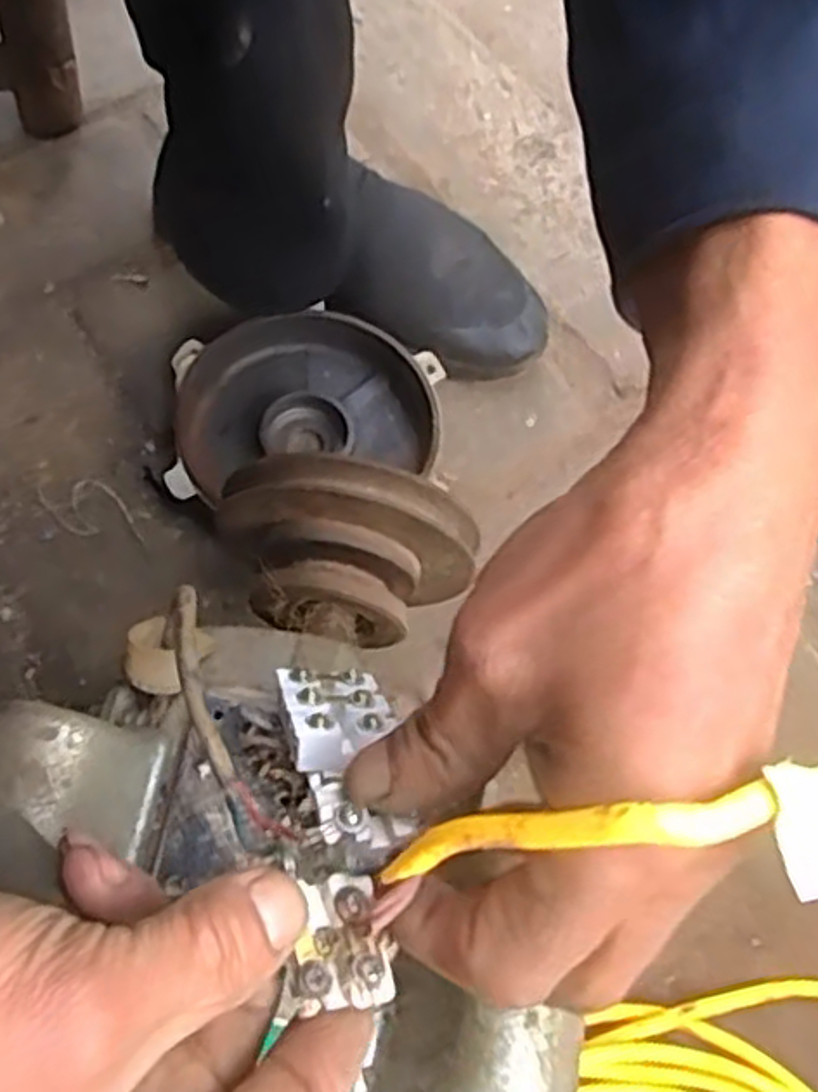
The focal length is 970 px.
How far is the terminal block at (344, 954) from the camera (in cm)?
23.7
